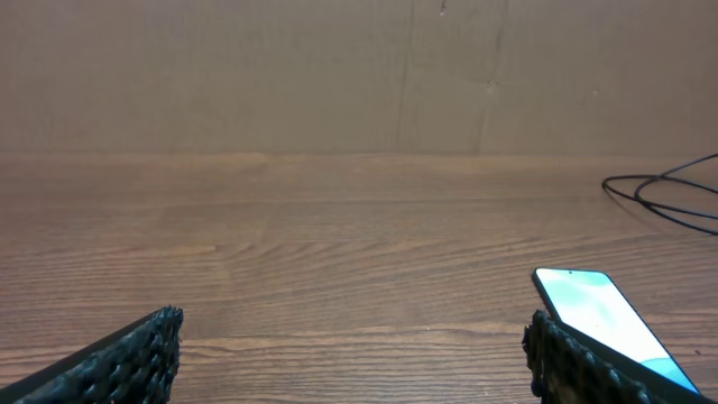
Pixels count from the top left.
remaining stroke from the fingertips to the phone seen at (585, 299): 19.1 cm
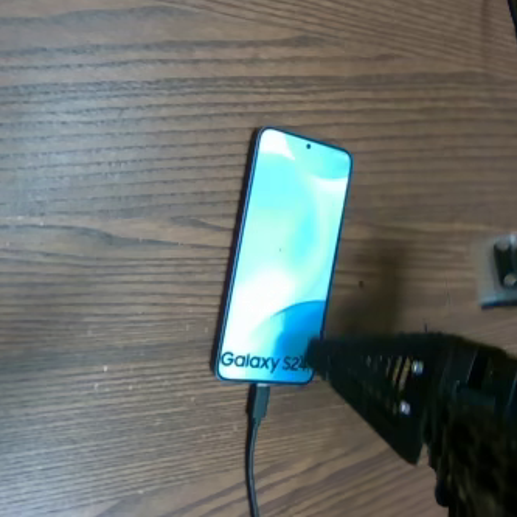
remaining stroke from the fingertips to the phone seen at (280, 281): 20.3 cm
